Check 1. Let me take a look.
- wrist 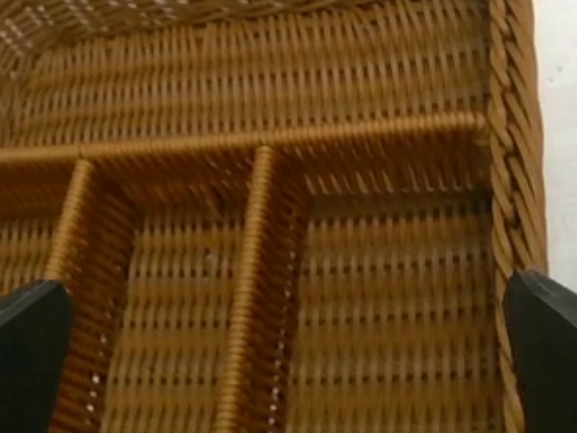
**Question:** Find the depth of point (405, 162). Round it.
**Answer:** 12 inches.

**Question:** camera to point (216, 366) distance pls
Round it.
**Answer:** 13 inches.

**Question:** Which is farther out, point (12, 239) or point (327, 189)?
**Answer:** Point (12, 239).

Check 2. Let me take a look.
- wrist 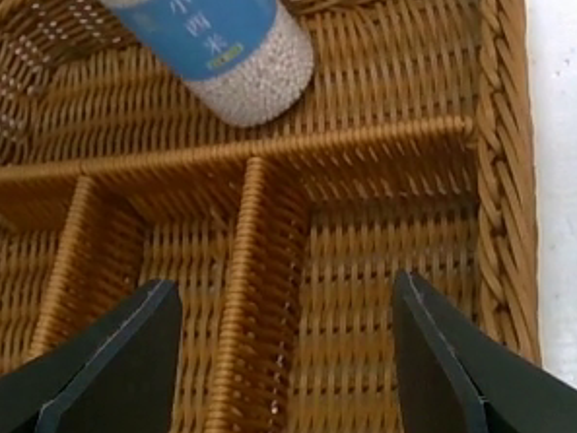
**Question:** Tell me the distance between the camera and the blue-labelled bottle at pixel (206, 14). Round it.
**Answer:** 12 inches.

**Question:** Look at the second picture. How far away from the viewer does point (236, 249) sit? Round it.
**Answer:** 11 inches.

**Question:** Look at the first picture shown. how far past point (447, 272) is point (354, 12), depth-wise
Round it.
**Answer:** 3 inches.

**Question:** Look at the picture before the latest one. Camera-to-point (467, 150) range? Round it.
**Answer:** 11 inches.

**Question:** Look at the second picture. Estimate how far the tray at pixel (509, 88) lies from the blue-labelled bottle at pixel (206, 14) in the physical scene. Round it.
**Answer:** 5 inches.

